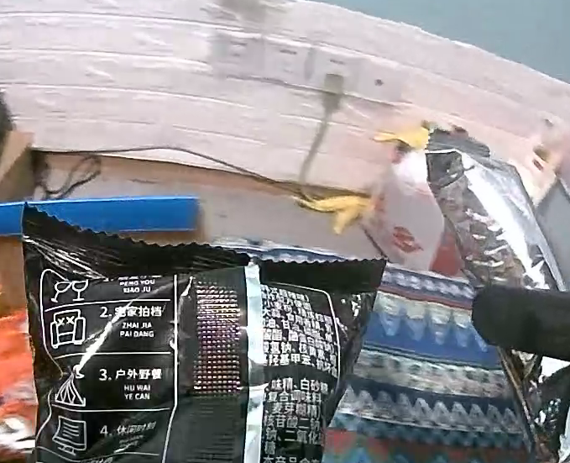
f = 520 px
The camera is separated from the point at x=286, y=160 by 102.6 cm.
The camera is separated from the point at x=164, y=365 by 9.5 cm.
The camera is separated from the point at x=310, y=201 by 106.3 cm.
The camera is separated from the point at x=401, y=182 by 82.8 cm.
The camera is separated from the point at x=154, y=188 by 99.7 cm.
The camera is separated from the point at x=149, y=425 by 8.8 cm.
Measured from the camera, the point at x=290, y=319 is 10.6 cm away.
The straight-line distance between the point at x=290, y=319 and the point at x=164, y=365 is 2.8 cm.
